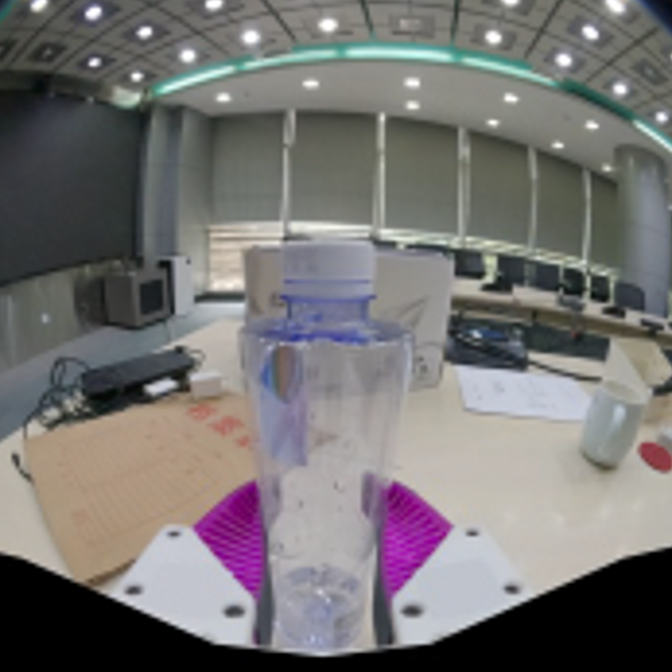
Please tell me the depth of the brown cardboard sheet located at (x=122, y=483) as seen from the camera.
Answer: 0.27 metres
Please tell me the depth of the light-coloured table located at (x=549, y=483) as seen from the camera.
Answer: 0.31 metres
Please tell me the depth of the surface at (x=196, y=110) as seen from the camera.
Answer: 3.80 metres
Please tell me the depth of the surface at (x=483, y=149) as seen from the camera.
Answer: 4.59 metres
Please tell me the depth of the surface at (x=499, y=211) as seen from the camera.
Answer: 4.90 metres
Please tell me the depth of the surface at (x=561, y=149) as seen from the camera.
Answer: 4.09 metres
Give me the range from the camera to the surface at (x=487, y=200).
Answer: 4.85 metres
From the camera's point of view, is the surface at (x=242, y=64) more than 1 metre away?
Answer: yep
